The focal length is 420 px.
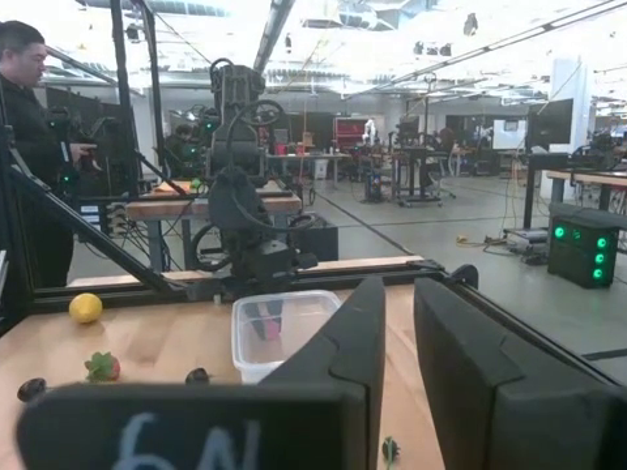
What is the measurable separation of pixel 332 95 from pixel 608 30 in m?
3.155

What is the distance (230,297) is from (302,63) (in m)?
4.921

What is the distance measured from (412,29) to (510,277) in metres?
3.331

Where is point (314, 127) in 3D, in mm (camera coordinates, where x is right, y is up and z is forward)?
(18, 1337, 5286)

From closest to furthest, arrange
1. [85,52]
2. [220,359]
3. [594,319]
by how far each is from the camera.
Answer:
1. [220,359]
2. [594,319]
3. [85,52]

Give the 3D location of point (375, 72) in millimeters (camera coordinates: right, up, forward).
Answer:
(774, 2014, 5192)

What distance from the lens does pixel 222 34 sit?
4672mm

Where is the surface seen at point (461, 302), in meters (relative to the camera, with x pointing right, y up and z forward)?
(0.031, -0.014, 0.087)

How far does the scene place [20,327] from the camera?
0.663m

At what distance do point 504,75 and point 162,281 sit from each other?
18.109 ft

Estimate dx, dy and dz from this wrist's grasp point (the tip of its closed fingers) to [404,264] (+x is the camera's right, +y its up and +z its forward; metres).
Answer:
(0.165, -0.042, 0.746)

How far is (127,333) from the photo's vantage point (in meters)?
0.633

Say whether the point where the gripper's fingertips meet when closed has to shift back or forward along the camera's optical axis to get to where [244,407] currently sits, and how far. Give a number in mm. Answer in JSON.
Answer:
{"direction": "back", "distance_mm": 71}

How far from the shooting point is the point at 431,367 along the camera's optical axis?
8.6 centimetres

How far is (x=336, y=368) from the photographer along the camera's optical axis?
62mm

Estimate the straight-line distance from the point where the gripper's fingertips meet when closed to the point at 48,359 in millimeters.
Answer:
590

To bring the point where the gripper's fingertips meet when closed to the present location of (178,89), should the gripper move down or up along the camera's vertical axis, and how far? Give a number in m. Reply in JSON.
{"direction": "up", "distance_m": 1.635}

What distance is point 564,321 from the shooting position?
256.3cm

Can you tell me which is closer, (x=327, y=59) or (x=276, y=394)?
(x=276, y=394)

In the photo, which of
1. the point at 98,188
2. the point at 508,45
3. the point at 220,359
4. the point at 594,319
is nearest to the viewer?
the point at 220,359

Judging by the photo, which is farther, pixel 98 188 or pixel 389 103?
pixel 389 103

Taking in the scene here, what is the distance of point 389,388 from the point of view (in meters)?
0.471

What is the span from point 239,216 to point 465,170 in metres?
5.255

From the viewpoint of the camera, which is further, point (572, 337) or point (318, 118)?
point (318, 118)

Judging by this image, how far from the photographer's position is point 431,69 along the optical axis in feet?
16.867

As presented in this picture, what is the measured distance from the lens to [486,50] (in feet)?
16.399

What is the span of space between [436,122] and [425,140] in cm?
35.7
